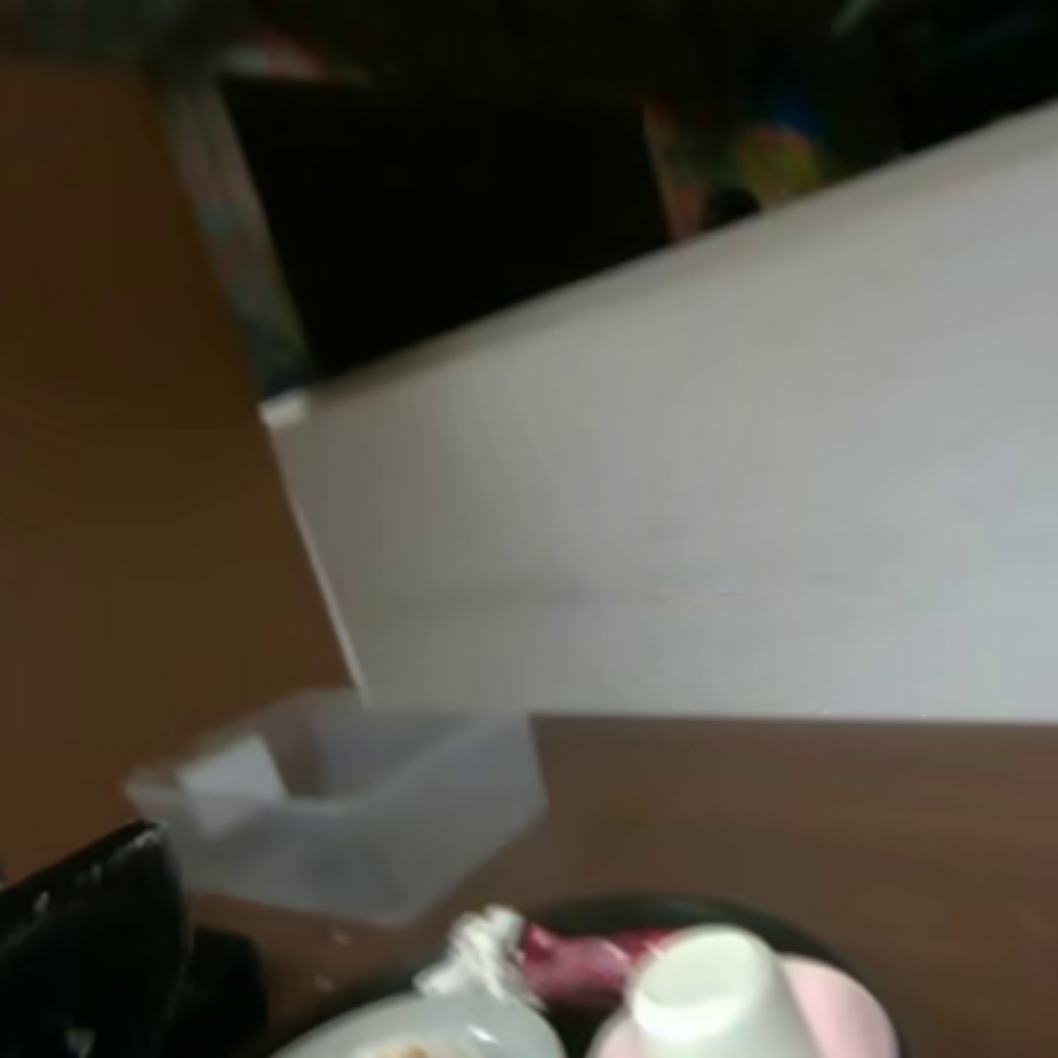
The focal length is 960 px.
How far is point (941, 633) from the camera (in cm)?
67.6
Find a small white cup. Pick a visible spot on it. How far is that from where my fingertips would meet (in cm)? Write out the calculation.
Where the fingertips would meet: pixel (633, 875), depth ≈ 9.5 cm
Small white cup: pixel (712, 1003), depth ≈ 32.6 cm
Ahead = object depth - fingertip depth = 32.6 - 9.5 = 23.1 cm
Right of the fingertips ≈ 2.7 cm
Down from the fingertips ≈ 12.9 cm
Straight-line distance = sqrt(ahead^2 + right^2 + down^2) = sqrt(23.1^2 + 2.7^2 + 12.9^2) = 26.6 cm
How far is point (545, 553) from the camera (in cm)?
87.5
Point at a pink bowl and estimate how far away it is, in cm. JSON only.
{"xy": [850, 1009], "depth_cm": 35.0}
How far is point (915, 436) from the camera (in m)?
0.639
